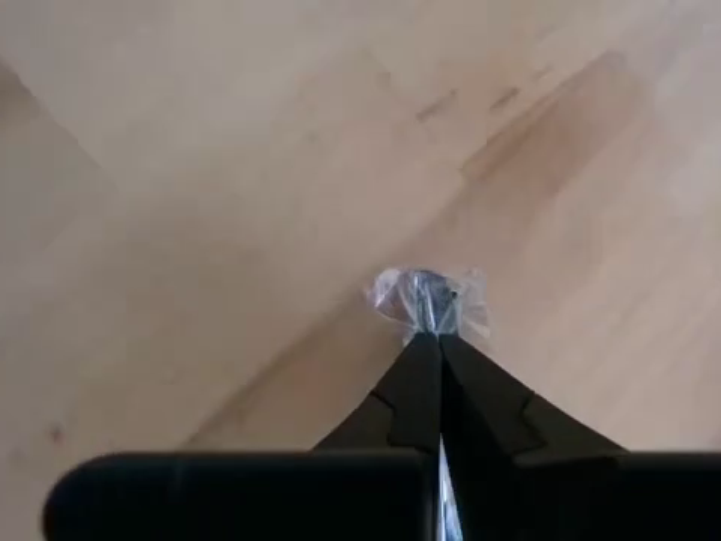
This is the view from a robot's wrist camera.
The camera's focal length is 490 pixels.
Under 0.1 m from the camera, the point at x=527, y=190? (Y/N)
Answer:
N.
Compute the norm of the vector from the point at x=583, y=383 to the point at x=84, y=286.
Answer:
0.13 m.
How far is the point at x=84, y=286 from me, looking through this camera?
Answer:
0.10 m.
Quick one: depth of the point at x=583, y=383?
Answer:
0.14 m.
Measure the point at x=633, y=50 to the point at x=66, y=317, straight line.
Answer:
0.17 m.
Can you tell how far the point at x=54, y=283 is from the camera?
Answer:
0.10 m.
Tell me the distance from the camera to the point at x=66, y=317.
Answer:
0.10 m.
